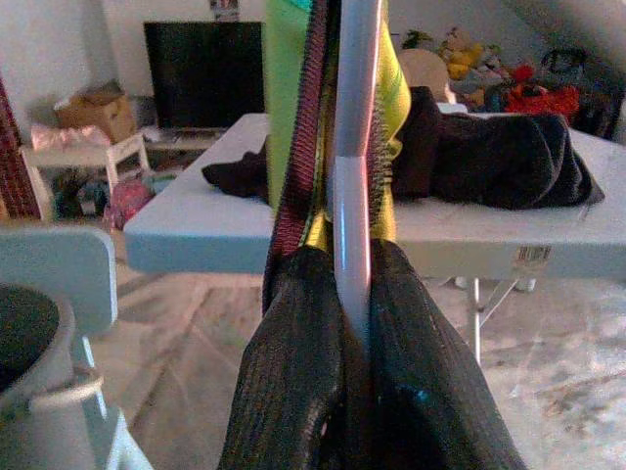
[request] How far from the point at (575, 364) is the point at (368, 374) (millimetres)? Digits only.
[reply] 1427
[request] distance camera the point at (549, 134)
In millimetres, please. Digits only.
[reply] 408
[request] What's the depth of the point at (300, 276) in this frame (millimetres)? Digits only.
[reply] 75
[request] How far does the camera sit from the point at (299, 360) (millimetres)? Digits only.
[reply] 59
